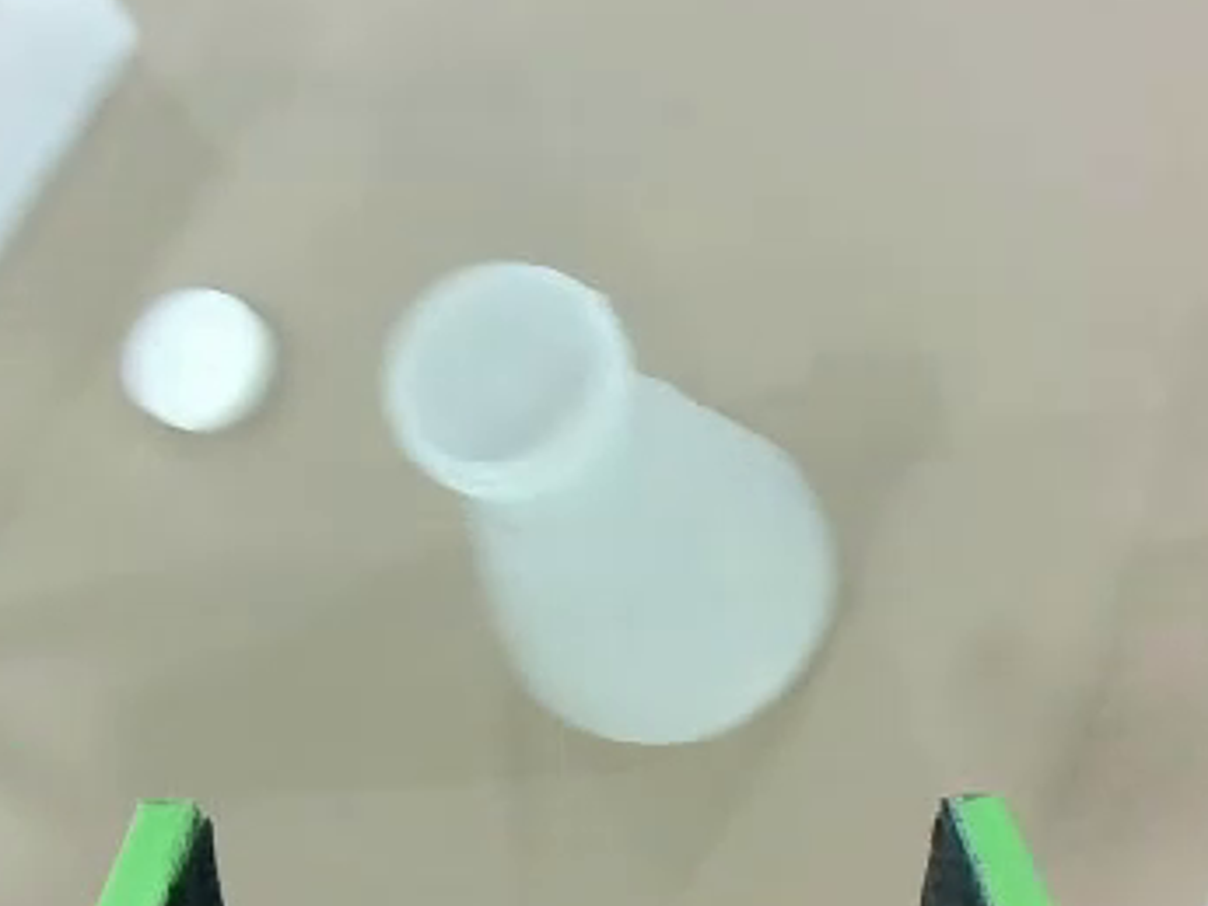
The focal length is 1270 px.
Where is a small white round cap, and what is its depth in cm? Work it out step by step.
Position in the image: (197, 355)
Opposite edges: (156, 418), (244, 301)
Span in the image = √((244 - 156)² + (418 - 301)²) = 146 px
Real span ≈ 5.6 cm
Depth = focal length · real span / span in the image = 1270 · 5.6 / 146 = 48.7 cm
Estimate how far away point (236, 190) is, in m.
0.499
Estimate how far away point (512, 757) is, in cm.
39.3
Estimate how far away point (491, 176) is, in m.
0.465
